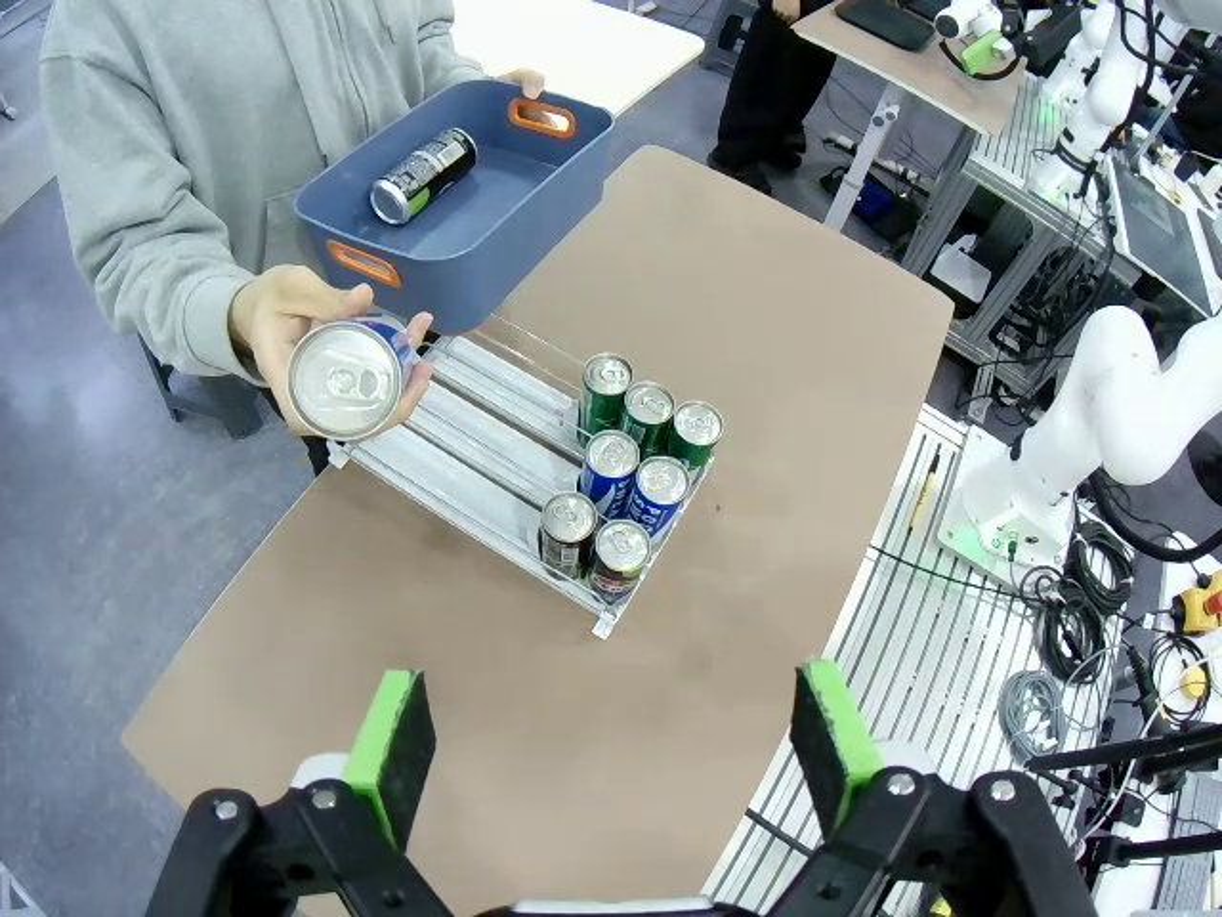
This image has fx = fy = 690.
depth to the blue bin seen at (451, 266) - 19.6 inches
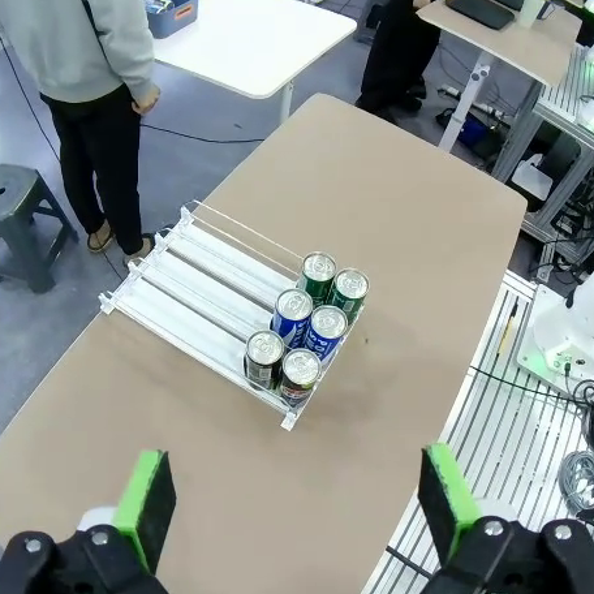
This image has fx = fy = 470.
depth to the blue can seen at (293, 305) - 25.5 inches
